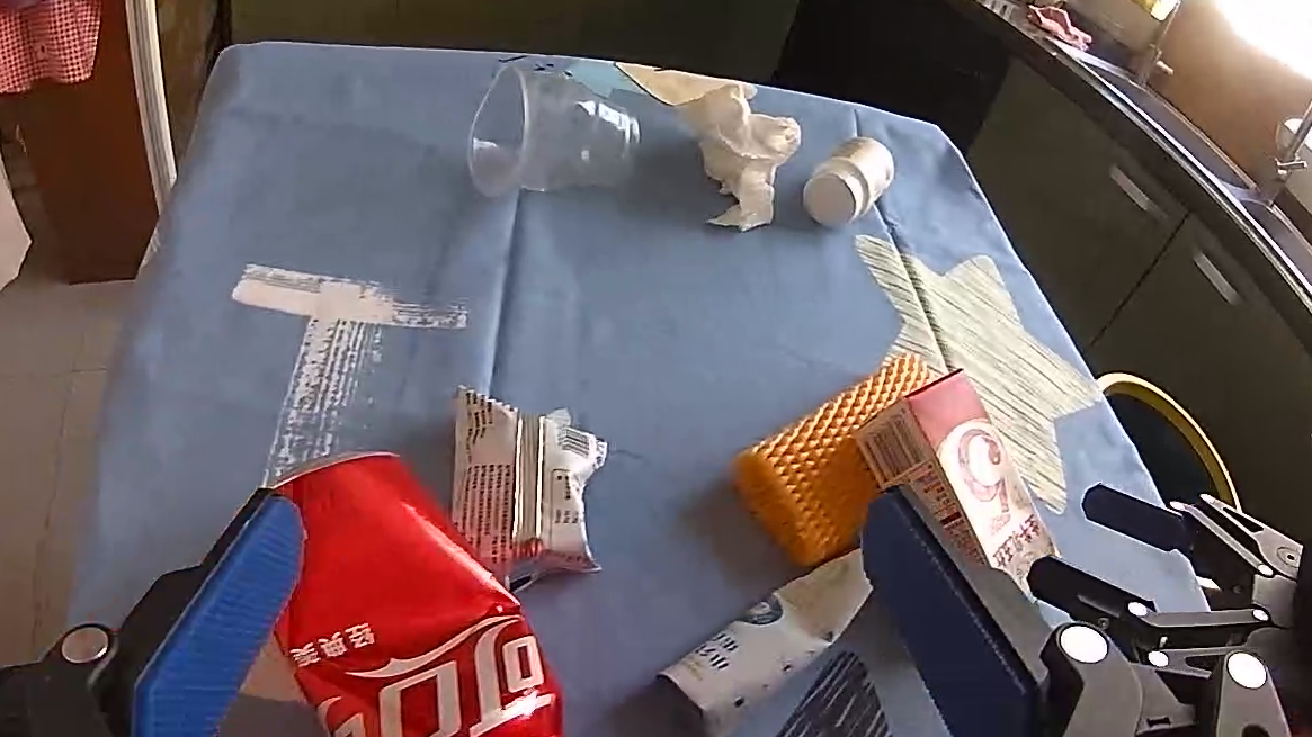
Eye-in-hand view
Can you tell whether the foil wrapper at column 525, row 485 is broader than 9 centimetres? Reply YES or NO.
NO
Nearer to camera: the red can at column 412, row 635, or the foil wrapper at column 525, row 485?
red can
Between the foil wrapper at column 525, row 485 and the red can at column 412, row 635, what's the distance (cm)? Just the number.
7.7
